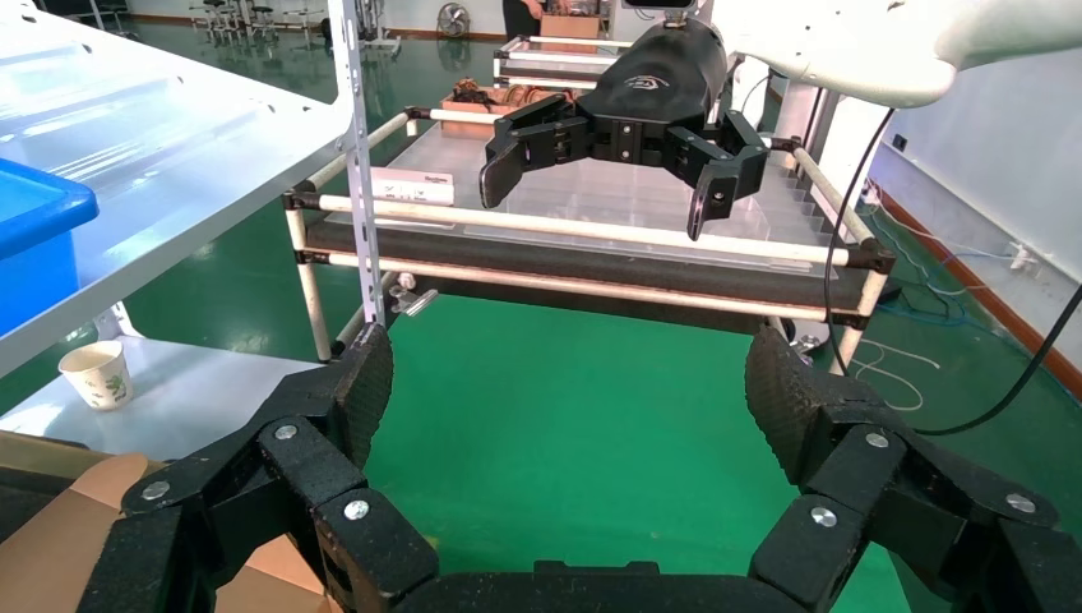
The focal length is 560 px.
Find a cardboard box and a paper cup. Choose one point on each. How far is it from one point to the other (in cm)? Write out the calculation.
Cardboard box: pixel (50, 552), depth ≈ 39.9 cm
Paper cup: pixel (92, 367), depth ≈ 77.4 cm
Gap in the image plane ≈ 29.4 cm
Depth gap = 77.4 - 39.9 = 37.5 cm
Total distance = √(gap in the image plane² + depth gap²) = √(29.4² + 37.5²) = 47.7 cm
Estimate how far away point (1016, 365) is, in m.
2.244
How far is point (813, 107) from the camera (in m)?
1.653
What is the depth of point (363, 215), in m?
0.717
